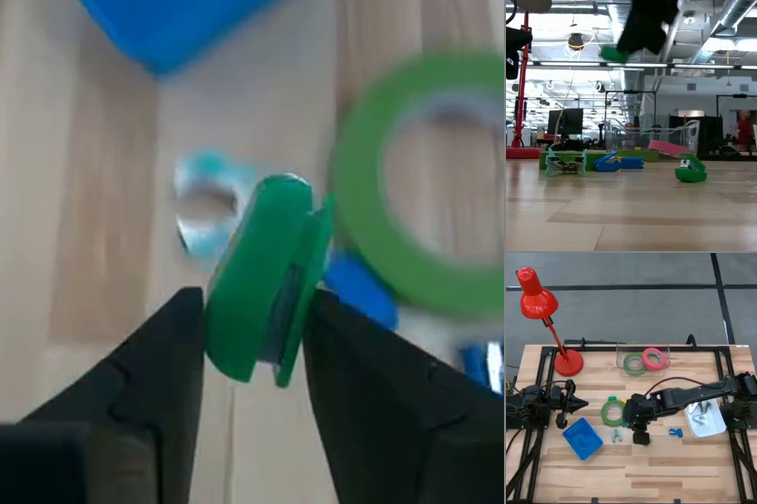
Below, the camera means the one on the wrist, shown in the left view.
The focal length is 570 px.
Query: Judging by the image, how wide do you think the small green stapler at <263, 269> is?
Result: 18 millimetres.
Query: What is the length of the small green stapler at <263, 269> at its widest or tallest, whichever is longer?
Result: 41 millimetres.
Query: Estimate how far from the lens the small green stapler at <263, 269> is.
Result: 103 millimetres.
